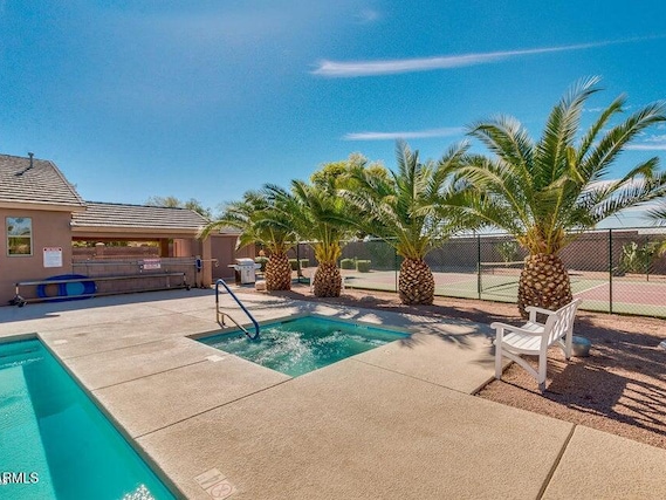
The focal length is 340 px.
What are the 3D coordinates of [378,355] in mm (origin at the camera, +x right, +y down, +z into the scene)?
(768, 1779, 5824)

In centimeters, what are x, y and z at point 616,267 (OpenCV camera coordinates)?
(1695, 105, 2076)

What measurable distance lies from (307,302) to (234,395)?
7.40m

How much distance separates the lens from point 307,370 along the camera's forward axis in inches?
241

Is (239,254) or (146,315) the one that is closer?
(146,315)

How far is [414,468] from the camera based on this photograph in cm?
282

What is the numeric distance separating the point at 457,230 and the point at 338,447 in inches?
333

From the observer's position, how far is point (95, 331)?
306 inches

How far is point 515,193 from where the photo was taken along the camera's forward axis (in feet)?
25.1

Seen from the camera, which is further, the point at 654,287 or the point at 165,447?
the point at 654,287

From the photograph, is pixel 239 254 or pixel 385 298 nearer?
pixel 385 298

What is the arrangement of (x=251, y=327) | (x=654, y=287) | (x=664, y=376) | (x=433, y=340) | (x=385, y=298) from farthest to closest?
(x=654, y=287), (x=385, y=298), (x=251, y=327), (x=433, y=340), (x=664, y=376)

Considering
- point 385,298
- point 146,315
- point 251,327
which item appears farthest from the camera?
point 385,298

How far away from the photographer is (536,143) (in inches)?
303

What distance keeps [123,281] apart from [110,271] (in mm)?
675

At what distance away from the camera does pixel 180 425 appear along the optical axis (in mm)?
3549

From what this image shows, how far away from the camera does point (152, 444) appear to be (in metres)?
3.17

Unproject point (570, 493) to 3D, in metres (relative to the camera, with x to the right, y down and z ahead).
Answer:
(1.72, 1.77, 2.51)

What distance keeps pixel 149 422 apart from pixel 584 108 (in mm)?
9099

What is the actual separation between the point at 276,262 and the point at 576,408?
40.8ft

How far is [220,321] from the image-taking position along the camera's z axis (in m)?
8.56

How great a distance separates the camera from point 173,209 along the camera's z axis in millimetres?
20524

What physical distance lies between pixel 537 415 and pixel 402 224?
23.9 feet
